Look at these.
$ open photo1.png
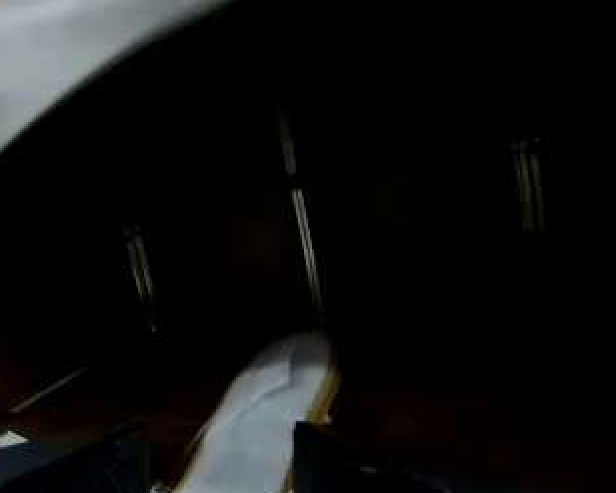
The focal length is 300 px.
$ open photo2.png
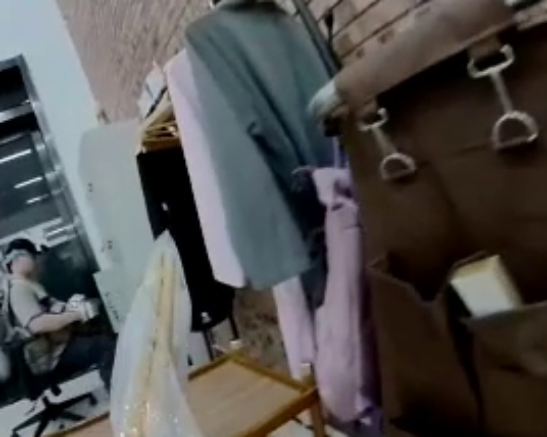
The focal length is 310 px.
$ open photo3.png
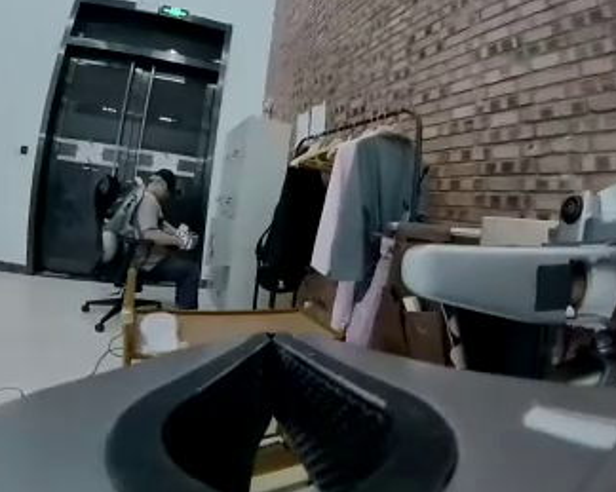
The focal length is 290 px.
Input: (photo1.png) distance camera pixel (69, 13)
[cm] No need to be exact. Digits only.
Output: 7
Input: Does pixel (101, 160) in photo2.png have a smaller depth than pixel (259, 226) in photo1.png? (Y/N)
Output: N.
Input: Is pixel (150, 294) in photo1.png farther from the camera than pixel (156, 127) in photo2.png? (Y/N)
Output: N.
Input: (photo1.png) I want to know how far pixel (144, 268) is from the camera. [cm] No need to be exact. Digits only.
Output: 57
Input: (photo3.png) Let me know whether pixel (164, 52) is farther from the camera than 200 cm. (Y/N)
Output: Y.
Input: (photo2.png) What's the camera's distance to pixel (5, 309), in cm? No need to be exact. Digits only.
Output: 119
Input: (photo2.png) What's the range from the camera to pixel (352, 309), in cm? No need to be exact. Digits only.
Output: 54
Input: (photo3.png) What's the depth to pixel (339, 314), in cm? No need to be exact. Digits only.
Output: 121
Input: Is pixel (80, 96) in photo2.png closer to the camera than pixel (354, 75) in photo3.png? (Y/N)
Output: N.
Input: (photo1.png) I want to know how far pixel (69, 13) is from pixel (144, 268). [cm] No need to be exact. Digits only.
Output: 58
